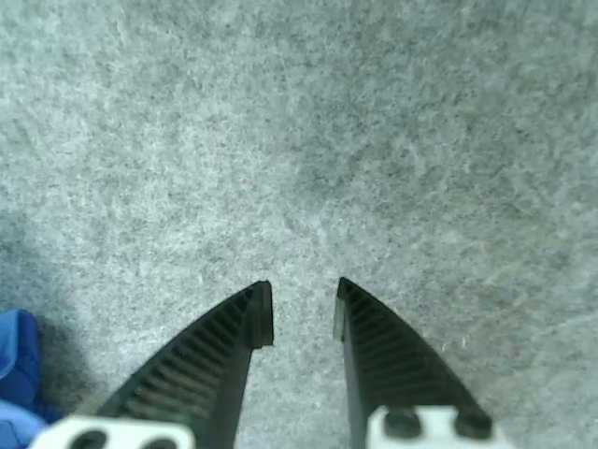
Say which is nearer to the lens: the point at (263, 31) or the point at (525, 253).
Options: the point at (263, 31) | the point at (525, 253)
the point at (263, 31)
How far away from the viewer does the point at (304, 28) sit?
Options: 7.9 centimetres | 5.0 centimetres | 20.3 centimetres | 12.7 centimetres
12.7 centimetres
Find the depth of the point at (212, 201).
Options: 9.8 centimetres | 14.9 centimetres
14.9 centimetres
How far is the point at (193, 409) from where the picture was taken?
Options: 5.5 centimetres | 8.1 centimetres
8.1 centimetres
Work out how far the point at (576, 51) is from the camera's viewpoint.
Options: 19.1 centimetres | 13.2 centimetres | 9.1 centimetres | 6.2 centimetres
13.2 centimetres
Tell me the distance between the camera and the point at (355, 370).
Options: 9.4 centimetres | 5.3 centimetres
9.4 centimetres
Kindly provide the distance between the point at (525, 253) and the point at (263, 31).
Options: 6.1 centimetres | 12.4 centimetres | 3.0 centimetres
12.4 centimetres
